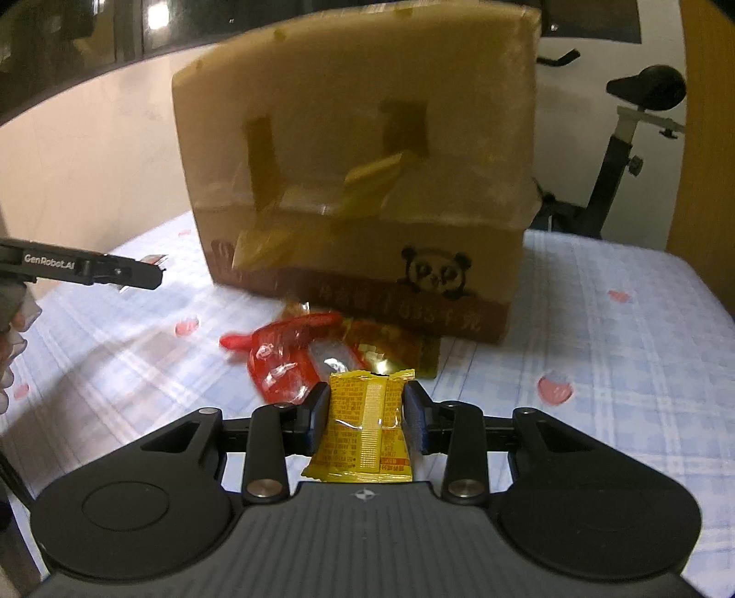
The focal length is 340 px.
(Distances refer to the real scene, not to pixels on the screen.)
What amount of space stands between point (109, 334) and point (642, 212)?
1272 millimetres

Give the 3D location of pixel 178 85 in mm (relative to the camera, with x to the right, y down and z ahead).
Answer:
(-164, -191, 218)

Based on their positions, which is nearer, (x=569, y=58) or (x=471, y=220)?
(x=471, y=220)

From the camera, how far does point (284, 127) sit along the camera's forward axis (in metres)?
0.202

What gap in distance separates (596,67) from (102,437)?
1.383 m

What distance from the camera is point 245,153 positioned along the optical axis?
22.8 cm

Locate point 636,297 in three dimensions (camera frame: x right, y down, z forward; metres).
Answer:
(0.260, -0.008, 0.258)

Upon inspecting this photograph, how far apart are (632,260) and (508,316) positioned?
270 millimetres

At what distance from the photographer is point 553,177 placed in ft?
3.535

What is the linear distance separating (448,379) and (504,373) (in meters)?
0.037

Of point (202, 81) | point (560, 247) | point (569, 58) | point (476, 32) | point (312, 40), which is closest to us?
point (476, 32)

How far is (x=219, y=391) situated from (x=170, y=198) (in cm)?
104.2

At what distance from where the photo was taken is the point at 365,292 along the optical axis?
248 mm

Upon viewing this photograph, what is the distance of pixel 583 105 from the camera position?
2.752 feet

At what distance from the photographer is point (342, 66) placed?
16.4 centimetres

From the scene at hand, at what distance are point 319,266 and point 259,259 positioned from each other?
0.061m

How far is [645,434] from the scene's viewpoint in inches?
5.53

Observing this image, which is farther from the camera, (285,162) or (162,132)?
(162,132)

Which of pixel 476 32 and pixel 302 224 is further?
pixel 302 224

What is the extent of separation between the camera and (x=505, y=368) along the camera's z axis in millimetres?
206

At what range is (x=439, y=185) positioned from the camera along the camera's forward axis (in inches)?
7.17

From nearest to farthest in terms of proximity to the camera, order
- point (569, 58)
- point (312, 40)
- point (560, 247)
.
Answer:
1. point (312, 40)
2. point (560, 247)
3. point (569, 58)

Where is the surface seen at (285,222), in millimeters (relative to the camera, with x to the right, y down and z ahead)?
(-59, -59, 234)
